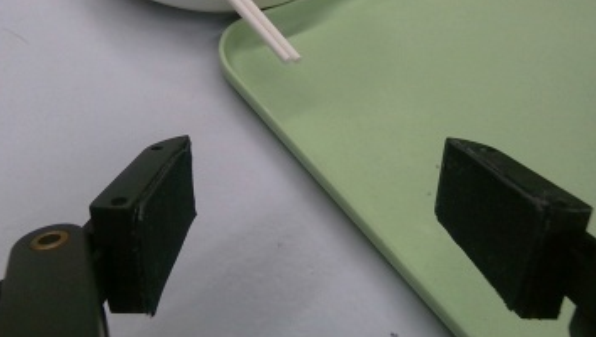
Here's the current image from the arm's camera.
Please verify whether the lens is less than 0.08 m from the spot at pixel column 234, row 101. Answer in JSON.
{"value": false}

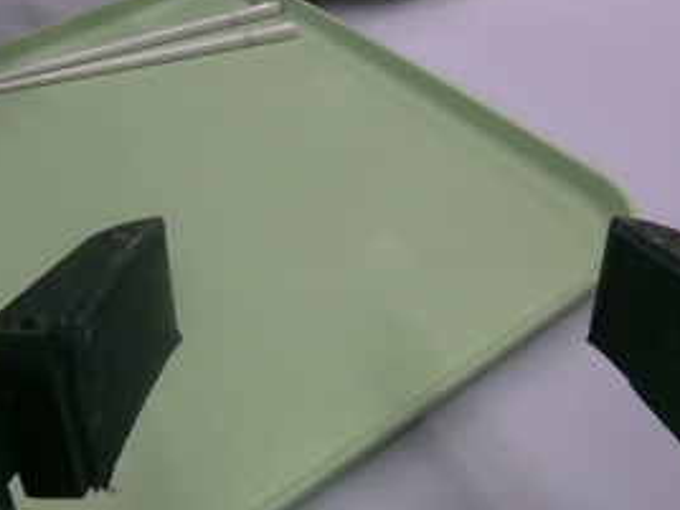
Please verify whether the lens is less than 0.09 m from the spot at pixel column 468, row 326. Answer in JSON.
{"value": false}

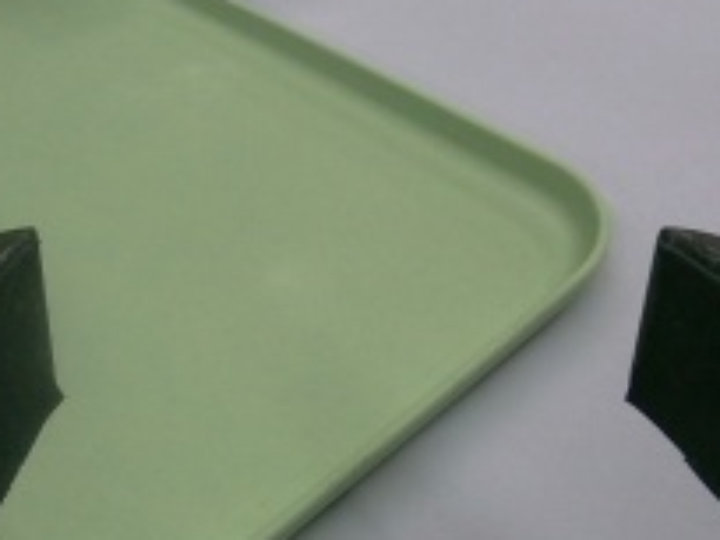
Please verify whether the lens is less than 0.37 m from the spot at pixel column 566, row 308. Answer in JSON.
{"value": true}

